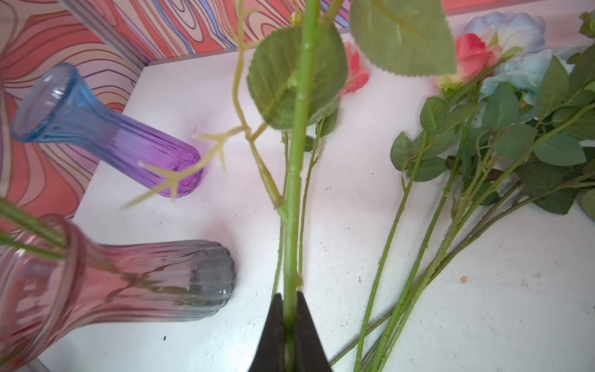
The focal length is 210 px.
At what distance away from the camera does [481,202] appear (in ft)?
0.79

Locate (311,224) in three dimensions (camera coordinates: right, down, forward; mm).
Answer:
(38, 55, 309)

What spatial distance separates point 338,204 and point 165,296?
23.8 centimetres

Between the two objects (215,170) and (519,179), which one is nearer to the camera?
(519,179)

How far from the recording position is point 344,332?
0.25 metres

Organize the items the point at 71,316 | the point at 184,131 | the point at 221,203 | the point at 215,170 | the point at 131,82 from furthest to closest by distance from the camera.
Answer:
the point at 131,82 > the point at 184,131 > the point at 215,170 > the point at 221,203 > the point at 71,316

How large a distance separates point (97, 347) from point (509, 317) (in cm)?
60.8

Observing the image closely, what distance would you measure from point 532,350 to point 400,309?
11.3 cm

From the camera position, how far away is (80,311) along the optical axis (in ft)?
0.49

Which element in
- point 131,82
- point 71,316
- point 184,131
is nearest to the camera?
point 71,316

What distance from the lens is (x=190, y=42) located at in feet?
1.87

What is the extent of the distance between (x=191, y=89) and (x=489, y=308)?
64.6 cm

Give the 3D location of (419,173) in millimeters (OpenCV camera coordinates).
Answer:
(179, -15, 276)

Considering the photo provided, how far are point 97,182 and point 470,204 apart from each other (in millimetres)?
760

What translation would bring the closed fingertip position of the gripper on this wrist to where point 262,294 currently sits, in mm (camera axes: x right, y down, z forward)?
(-31, 98, 208)

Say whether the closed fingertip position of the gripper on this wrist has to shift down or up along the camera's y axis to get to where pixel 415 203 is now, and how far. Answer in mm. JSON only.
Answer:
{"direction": "up", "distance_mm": 28}

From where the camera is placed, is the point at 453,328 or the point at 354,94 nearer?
the point at 453,328

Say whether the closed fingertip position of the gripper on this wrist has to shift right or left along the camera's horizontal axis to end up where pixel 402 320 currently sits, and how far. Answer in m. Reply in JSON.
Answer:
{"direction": "right", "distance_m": 0.128}

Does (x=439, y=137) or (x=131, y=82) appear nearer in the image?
(x=439, y=137)

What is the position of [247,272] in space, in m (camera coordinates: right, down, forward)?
(-0.058, 0.125, 0.321)

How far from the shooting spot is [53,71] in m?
0.26

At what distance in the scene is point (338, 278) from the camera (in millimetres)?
274

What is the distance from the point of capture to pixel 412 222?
26.5 centimetres

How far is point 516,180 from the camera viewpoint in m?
0.24

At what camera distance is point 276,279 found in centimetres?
30.0

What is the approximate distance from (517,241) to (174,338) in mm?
471

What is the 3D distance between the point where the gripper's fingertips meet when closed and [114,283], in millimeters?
170
